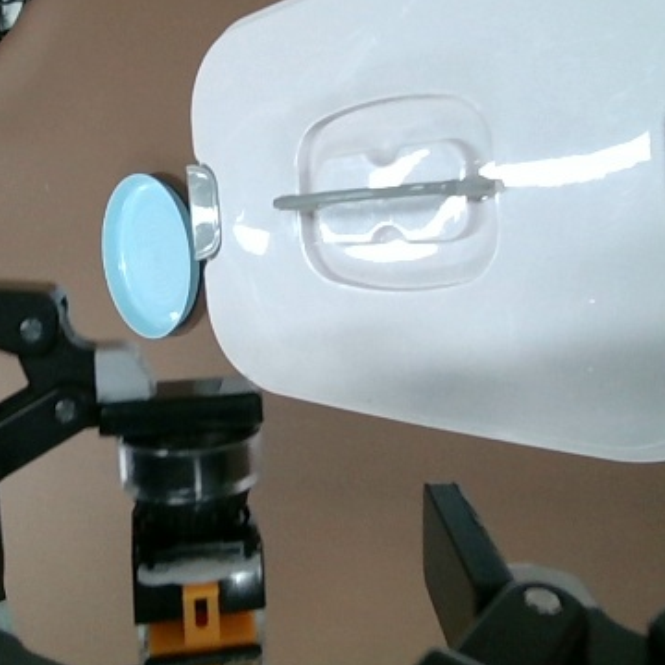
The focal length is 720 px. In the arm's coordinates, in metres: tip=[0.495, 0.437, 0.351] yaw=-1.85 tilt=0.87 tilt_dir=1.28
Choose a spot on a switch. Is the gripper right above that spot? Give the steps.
Switch: pixel (196, 531)
Going straight down, the gripper lands at: (212, 495)
Error right in the picture ≈ 0.004 m
Error up in the picture ≈ -0.004 m
Picture right, in the arm's axes = (cos(yaw), sin(yaw)) = (cos(-1.85), sin(-1.85)) = (-0.276, -0.961)
Picture up, in the arm's axes = (-sin(yaw), cos(yaw)) = (0.961, -0.276)
Move = error right × picture right + error up × picture up = 0.004 × (-0.276, -0.961) + (-0.004) × (0.961, -0.276) = (-0.005, -0.003) m
Target = tip + move = (0.495, 0.437) + (-0.005, -0.003) = (0.490, 0.434) m
Length of the move = √((-0.005)² + (-0.003)²) = 0.006 m
Lined up (within 0.02 m)? 0.006 < 0.02, so yes
